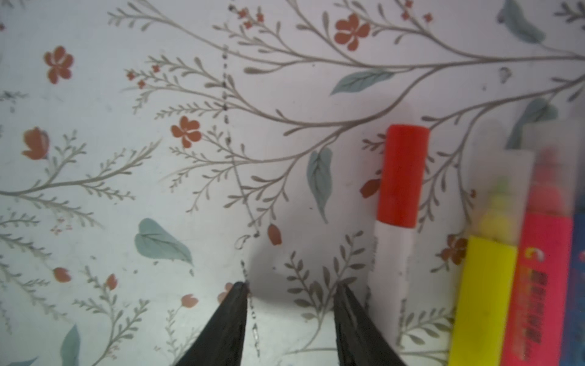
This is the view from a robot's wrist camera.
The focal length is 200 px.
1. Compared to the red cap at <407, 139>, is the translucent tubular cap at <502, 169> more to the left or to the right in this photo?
right
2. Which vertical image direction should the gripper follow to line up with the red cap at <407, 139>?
up
